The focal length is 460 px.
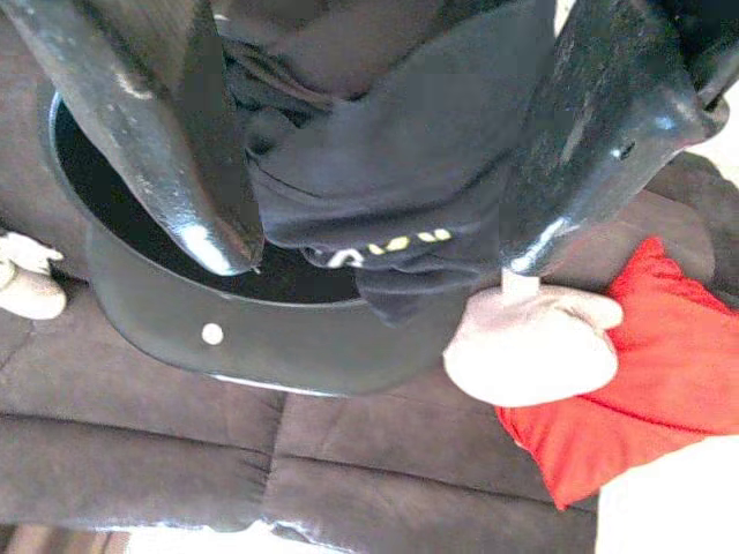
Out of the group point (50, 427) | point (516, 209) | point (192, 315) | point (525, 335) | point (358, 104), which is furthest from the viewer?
point (50, 427)

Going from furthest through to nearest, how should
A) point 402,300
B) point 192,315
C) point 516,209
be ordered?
point 192,315 → point 402,300 → point 516,209

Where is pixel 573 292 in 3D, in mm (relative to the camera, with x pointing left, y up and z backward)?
(-336, -17, -742)

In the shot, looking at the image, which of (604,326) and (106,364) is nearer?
(604,326)

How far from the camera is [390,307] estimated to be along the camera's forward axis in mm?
382

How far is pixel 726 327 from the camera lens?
2.285 ft

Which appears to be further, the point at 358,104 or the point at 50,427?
the point at 50,427

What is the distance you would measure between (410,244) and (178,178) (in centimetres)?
22.6

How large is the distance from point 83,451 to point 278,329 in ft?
2.424

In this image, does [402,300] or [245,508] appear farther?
[245,508]

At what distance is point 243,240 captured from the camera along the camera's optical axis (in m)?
0.089

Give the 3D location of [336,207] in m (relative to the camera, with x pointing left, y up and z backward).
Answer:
(0.015, 0.037, -0.228)

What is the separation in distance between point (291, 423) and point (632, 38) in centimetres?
106.7

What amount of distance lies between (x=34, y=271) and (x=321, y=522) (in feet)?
2.609

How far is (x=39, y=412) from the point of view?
37.17 inches

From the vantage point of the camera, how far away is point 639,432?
2.781 feet

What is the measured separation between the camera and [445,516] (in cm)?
105.0

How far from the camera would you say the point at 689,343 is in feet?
2.367

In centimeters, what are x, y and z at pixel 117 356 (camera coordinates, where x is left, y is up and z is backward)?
(52.8, -15.7, -96.0)

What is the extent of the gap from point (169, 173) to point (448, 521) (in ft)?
3.804

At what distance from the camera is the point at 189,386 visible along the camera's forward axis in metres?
0.993

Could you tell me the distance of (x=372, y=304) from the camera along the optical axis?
0.390 m

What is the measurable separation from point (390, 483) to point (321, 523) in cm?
17.8
